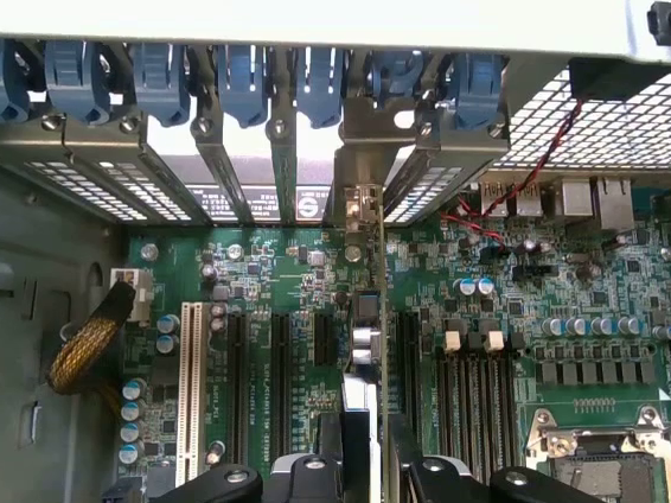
**Would you say the motherboard at (304, 279) or pixel (498, 20) is farther from the camera?**
The motherboard at (304, 279).

**What's the camera depth reading for the gpu at (360, 338) in centimetres?**
16.3 cm.

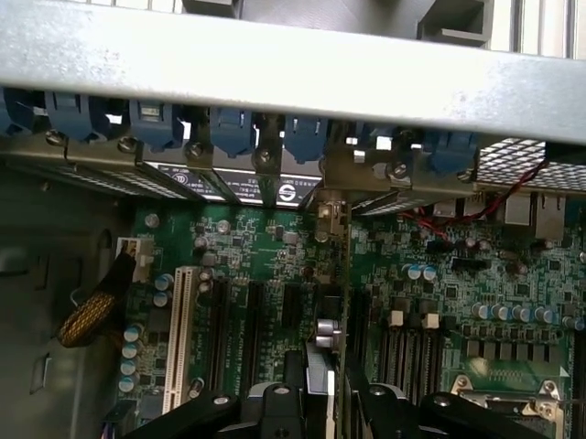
**Would you say pixel (97, 44) or pixel (330, 337) is farther from the camera?**
Pixel (330, 337).

**What's the camera depth reading for pixel (183, 219) in centimetres?**
21.4 cm.

